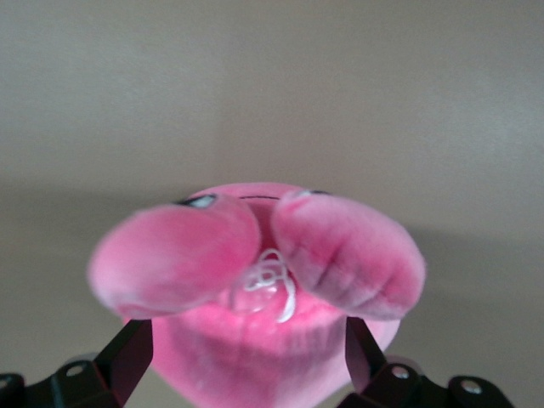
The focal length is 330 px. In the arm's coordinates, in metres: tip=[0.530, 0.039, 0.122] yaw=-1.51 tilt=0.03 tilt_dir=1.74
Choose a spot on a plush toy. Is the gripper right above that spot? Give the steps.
Plush toy: pixel (248, 274)
Spot straight below the gripper: (257, 297)
Offset right in the image ≈ -0.005 m
Offset up in the image ≈ 0.014 m
Image right, in the arm's axes = (cos(yaw), sin(yaw)) = (cos(-1.51), sin(-1.51)) = (0.061, -0.998)
Image up, in the arm's axes = (-sin(yaw), cos(yaw)) = (0.998, 0.061)
Move = offset right · image right + offset up · image up = -0.005 · (0.061, -0.998) + 0.014 · (0.998, 0.061) = (0.014, 0.006) m
Goal = tip + move = (0.530, 0.039) + (0.014, 0.006) = (0.544, 0.045) m
Length of the move = √(0.014² + 0.006²) = 0.015 m
Lined up (within 0.02 m)? 0.015 < 0.02, so yes
